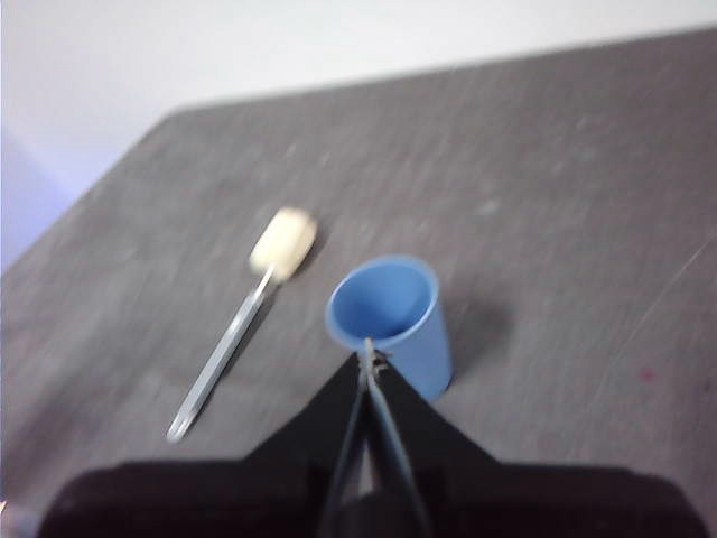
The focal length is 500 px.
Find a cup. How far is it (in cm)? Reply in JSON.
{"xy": [384, 302], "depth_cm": 41.6}
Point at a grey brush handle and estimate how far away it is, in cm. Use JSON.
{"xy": [199, 391], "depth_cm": 50.2}
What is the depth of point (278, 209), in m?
0.68
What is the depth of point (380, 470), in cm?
10.3
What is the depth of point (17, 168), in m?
1.16
